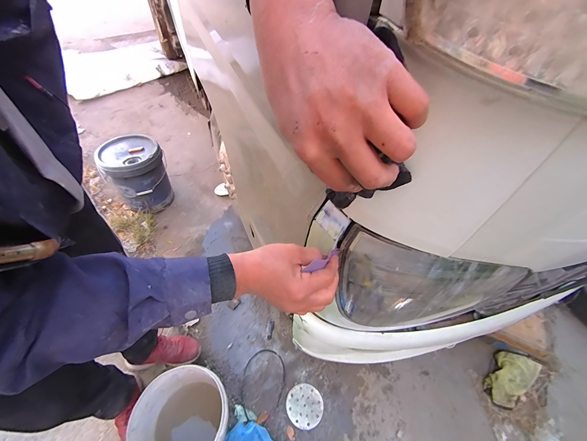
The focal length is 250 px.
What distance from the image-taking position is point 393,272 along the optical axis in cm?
38.9

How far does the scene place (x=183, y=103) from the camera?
249.0 centimetres

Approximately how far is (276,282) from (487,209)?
0.257 m

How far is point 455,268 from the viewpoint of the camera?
36.9cm

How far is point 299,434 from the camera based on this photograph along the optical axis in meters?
0.920

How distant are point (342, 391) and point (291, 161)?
39.14 inches

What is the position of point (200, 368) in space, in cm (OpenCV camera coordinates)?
(-29.3, 46.9, 79.8)

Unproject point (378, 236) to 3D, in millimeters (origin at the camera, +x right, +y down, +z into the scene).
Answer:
(114, 22, 344)

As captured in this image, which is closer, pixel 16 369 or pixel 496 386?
pixel 16 369

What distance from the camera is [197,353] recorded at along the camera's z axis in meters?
0.996

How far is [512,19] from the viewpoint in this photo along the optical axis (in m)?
0.161

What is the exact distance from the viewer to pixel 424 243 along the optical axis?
1.075ft

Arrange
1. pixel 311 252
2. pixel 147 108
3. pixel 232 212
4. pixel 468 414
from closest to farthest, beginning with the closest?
pixel 311 252 < pixel 468 414 < pixel 232 212 < pixel 147 108

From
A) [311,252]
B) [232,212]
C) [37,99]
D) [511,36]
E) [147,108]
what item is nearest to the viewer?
[511,36]

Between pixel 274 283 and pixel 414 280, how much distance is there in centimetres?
22.0

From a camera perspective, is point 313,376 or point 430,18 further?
point 313,376

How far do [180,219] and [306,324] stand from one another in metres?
1.150

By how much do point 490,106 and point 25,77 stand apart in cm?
35.2

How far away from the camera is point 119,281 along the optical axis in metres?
0.274

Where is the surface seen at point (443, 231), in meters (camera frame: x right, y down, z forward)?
(0.181, 0.013, 0.308)

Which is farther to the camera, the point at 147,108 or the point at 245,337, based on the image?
the point at 147,108

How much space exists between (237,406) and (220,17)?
104.65 inches

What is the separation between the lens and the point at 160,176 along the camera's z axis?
4.800 ft
